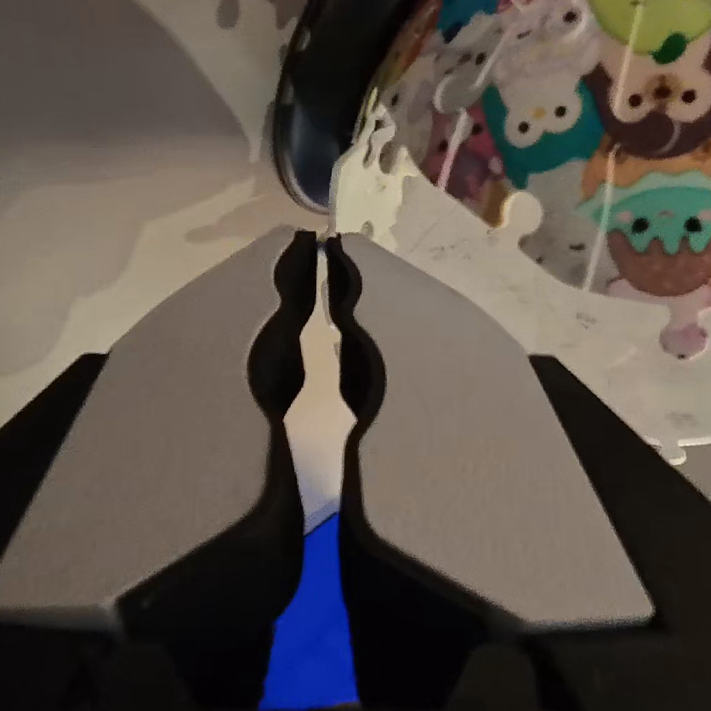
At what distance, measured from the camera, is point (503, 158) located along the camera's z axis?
9.3cm

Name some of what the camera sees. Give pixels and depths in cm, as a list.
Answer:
- stand [356, 44]: 13.2 cm

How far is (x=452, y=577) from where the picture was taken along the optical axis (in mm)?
69

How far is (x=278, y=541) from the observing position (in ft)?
0.238

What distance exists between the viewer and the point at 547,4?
9.3 centimetres

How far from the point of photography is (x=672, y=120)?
8.3 centimetres

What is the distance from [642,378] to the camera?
0.104 m
